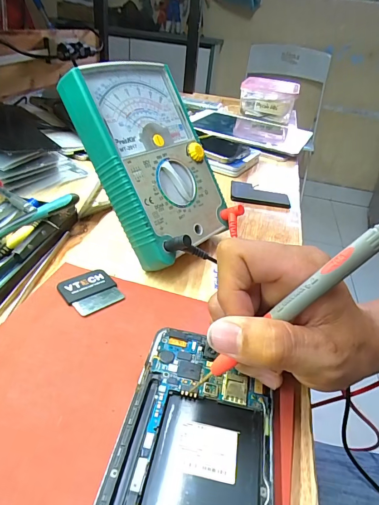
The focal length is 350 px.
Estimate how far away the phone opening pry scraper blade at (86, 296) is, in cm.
26.6
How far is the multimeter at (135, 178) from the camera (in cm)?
30.4
